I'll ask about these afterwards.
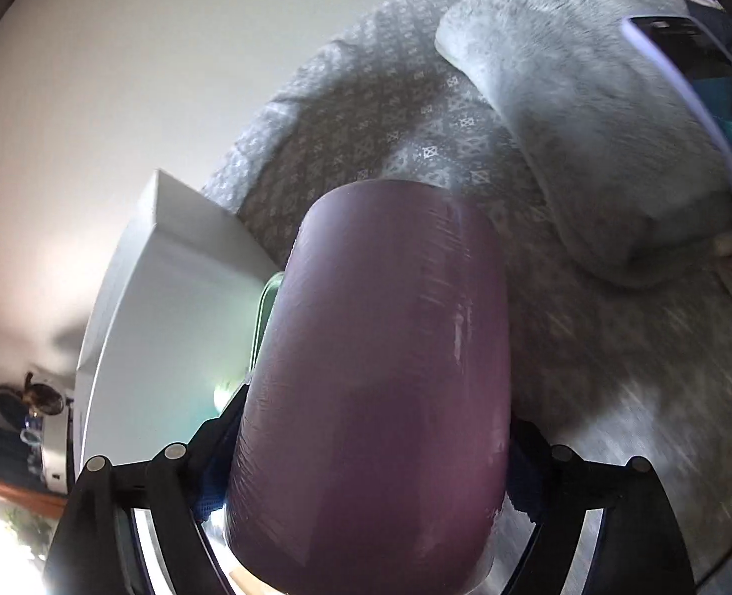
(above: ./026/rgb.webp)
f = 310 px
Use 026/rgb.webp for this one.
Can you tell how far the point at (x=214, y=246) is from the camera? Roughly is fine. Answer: 162 millimetres
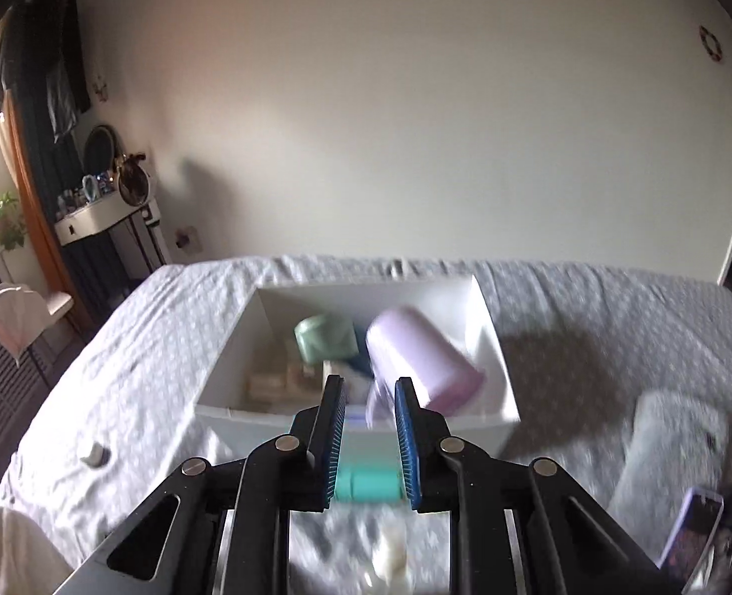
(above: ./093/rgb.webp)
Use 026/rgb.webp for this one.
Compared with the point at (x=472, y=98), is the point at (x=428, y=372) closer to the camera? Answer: yes
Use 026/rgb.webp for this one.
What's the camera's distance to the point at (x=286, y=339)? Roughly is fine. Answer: 80 millimetres
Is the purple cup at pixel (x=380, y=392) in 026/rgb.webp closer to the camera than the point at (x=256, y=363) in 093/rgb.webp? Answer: yes
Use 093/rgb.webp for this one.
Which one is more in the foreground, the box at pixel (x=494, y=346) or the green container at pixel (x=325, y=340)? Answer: the box
